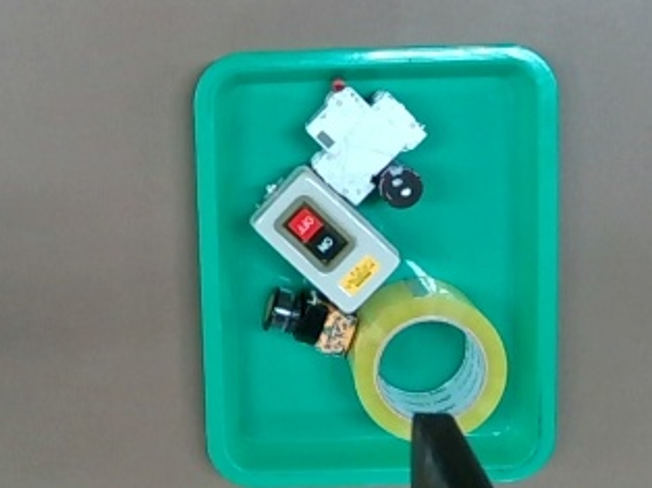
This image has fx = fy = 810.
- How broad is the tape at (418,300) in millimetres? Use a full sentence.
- From the image, the width of the tape at (418,300) is estimated at 117 millimetres.
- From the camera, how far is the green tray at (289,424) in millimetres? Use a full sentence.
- From where the picture was taken, the green tray at (289,424) is about 634 millimetres away.
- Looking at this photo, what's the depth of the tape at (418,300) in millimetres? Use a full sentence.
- The picture puts the tape at (418,300) at a depth of 574 millimetres.
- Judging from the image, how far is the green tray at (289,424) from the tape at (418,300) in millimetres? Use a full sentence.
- The estimated distance from the tape at (418,300) to the green tray at (289,424) is 153 millimetres.
